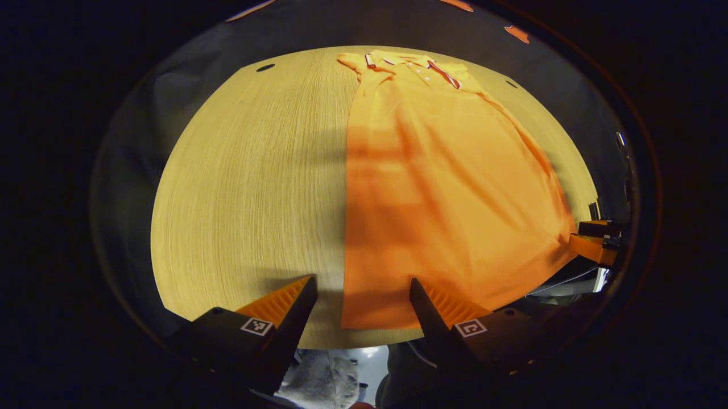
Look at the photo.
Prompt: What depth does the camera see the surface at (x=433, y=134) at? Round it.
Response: 19 centimeters

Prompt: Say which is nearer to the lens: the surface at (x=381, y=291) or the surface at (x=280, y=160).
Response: the surface at (x=381, y=291)

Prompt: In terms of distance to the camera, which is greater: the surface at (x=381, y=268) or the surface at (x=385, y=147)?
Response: the surface at (x=385, y=147)

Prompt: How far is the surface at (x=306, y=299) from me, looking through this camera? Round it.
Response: 12 centimeters

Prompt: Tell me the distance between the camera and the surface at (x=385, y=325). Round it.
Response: 13 centimeters

